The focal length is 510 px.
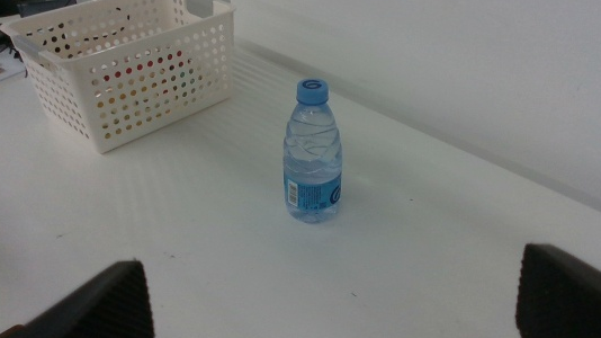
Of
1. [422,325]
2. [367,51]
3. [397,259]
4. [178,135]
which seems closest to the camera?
[422,325]

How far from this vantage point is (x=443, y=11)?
695 millimetres

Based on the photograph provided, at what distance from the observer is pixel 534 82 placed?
647 mm

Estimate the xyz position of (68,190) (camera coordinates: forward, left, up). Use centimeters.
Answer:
(64.3, 29.0, -2.7)

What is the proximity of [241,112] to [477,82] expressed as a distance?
1.145ft

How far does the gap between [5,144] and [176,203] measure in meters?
0.30

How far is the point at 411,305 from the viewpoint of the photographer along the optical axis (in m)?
0.49

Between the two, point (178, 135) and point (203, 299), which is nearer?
point (203, 299)

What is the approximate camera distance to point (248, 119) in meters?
0.77

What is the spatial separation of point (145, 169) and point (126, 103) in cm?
10.0

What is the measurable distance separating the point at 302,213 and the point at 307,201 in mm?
21

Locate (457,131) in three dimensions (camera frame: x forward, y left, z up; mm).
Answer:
(763, -236, 57)

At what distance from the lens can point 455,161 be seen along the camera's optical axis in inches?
26.48

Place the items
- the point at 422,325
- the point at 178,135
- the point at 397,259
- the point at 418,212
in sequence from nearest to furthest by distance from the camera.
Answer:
the point at 422,325, the point at 397,259, the point at 418,212, the point at 178,135

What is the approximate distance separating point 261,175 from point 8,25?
16.27 inches

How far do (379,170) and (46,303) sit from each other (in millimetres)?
404

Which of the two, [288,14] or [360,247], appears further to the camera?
[288,14]

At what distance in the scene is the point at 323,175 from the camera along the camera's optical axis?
1.783ft

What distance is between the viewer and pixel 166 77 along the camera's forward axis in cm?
72.9

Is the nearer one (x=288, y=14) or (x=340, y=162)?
(x=340, y=162)

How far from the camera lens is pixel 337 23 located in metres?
0.85

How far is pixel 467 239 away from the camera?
0.56m

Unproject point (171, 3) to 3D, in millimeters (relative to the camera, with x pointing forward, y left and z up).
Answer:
(863, 217, 278)
